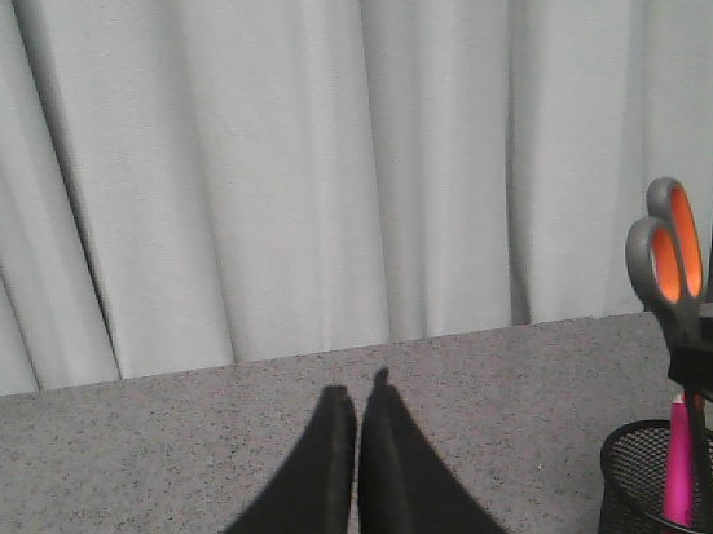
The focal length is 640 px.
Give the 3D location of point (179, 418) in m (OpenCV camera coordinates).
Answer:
(-0.152, 0.130, 0.555)

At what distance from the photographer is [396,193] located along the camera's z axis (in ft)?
2.010

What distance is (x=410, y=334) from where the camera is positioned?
2.212 ft

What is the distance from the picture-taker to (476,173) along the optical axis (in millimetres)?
603

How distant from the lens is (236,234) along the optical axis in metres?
0.603

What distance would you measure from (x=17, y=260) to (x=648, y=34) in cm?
61.6

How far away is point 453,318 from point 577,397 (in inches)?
5.80

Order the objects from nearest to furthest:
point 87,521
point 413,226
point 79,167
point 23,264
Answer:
point 87,521, point 79,167, point 23,264, point 413,226

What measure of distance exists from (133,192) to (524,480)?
0.383 meters

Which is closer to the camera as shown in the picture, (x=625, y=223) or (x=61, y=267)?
(x=61, y=267)

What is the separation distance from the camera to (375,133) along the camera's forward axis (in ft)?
1.918

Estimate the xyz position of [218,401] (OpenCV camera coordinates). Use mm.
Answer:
(-123, 120, 574)

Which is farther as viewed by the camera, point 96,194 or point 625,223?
point 625,223

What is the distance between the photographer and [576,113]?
1.932ft

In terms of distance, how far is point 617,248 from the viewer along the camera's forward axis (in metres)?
0.655

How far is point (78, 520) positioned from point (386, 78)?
425 millimetres

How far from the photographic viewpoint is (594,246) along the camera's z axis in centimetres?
65.0

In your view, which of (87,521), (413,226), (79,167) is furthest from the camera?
(413,226)

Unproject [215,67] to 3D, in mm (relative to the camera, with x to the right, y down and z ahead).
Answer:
(-120, -170, 542)

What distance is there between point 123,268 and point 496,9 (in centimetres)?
39.5

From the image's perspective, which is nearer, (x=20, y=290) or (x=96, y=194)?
(x=96, y=194)

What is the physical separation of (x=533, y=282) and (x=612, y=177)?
131mm

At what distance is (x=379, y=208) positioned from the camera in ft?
1.959
